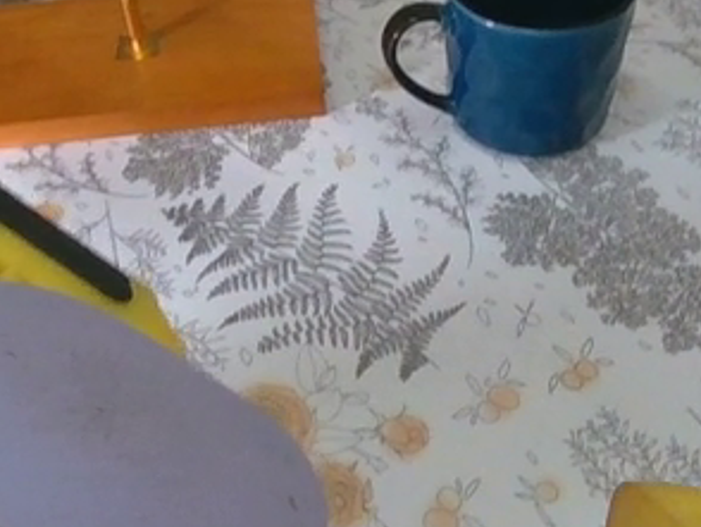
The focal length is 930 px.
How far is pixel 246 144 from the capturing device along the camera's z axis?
0.50 meters

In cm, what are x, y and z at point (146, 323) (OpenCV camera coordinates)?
(-3.1, 0.9, 14.3)

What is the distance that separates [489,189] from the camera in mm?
474

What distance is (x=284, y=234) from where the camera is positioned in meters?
0.46

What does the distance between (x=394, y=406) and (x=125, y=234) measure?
16.5cm

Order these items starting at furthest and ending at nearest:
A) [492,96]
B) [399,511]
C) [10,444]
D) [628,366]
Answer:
[492,96] → [628,366] → [399,511] → [10,444]

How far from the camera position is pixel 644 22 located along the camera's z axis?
0.55 metres

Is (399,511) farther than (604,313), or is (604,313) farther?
(604,313)

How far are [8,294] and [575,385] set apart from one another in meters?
0.32

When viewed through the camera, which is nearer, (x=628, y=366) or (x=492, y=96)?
(x=628, y=366)

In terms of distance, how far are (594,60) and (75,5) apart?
12.67 inches

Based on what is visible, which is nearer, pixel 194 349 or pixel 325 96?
pixel 194 349

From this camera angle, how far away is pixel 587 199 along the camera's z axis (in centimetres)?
46.8

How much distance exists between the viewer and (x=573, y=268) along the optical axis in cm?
44.1

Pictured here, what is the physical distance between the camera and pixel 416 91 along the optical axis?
477mm

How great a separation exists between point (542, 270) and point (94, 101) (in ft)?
0.85

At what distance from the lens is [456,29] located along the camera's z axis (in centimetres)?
44.2

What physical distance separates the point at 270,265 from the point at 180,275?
0.144 feet

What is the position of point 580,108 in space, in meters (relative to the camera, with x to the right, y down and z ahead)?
(0.111, -0.076, 0.461)

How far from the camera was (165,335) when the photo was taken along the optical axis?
14.3 cm

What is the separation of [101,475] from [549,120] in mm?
394

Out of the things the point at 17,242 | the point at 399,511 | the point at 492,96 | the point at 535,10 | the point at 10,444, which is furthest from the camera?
the point at 535,10

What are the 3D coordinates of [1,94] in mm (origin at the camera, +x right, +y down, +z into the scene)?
(-202, -97, 514)
